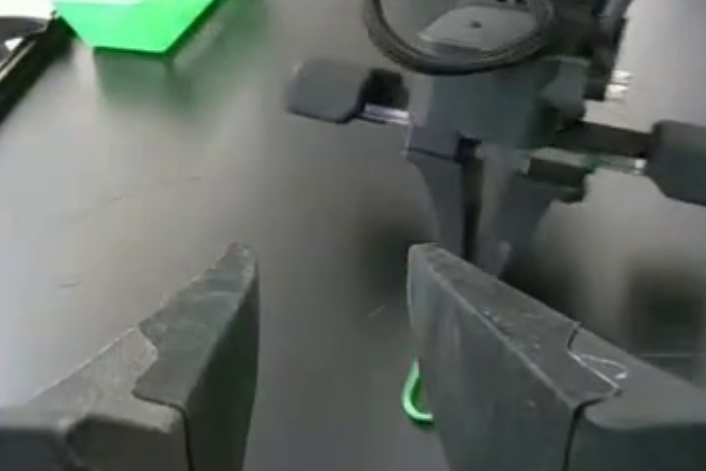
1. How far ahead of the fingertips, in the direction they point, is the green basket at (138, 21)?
About 41.0 cm.
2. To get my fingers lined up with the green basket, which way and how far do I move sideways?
Left: 11.7 cm.
